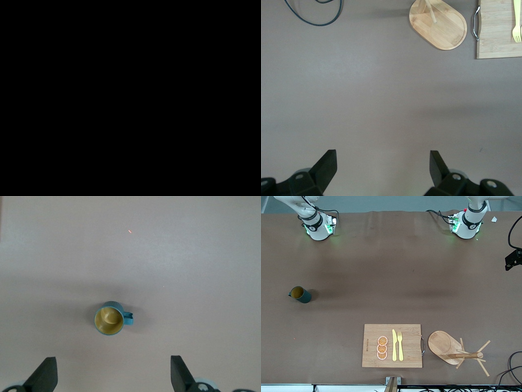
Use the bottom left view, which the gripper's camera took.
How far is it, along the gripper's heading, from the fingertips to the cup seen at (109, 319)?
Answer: Approximately 16.5 in.
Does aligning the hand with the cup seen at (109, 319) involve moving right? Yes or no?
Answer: no
